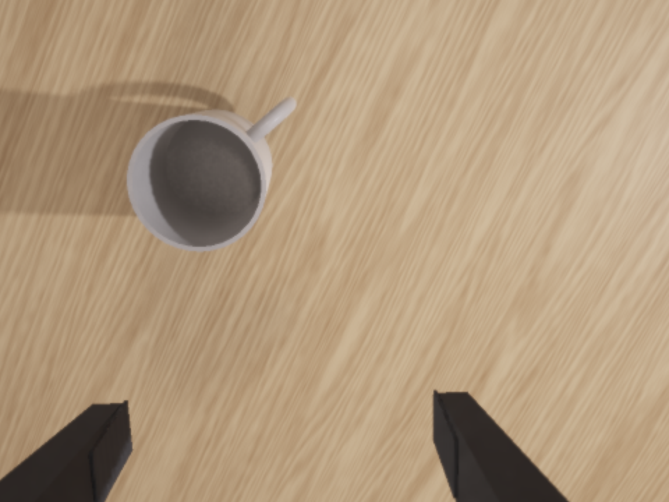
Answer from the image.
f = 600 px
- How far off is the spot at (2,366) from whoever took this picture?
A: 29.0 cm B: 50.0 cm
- B
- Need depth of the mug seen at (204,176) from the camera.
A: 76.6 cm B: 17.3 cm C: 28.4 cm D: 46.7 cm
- D
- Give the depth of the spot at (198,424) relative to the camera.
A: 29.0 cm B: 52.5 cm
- B
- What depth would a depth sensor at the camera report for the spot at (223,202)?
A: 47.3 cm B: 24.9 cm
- A
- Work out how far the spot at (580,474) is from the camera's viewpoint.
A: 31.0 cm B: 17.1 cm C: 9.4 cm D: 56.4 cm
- D
